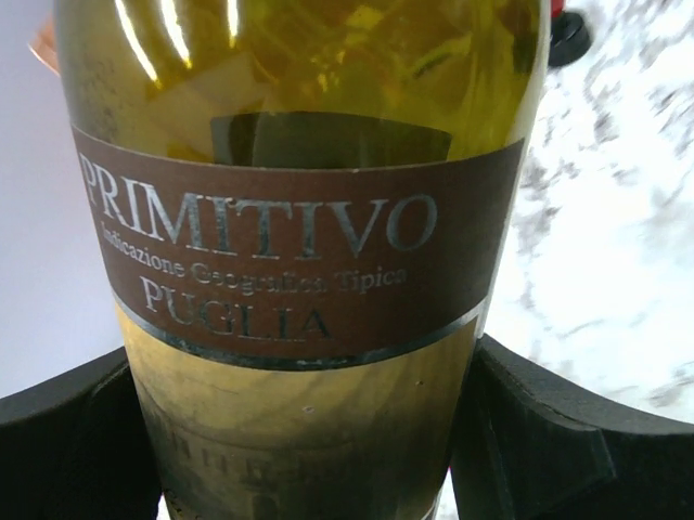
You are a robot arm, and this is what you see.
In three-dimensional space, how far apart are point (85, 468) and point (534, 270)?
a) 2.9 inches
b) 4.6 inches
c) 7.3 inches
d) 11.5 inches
d
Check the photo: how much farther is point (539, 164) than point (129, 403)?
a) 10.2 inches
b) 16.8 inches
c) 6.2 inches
a
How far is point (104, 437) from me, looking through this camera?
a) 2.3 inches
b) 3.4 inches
b
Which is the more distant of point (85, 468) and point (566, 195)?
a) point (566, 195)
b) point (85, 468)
a
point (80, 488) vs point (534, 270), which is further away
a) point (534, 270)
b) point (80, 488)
a
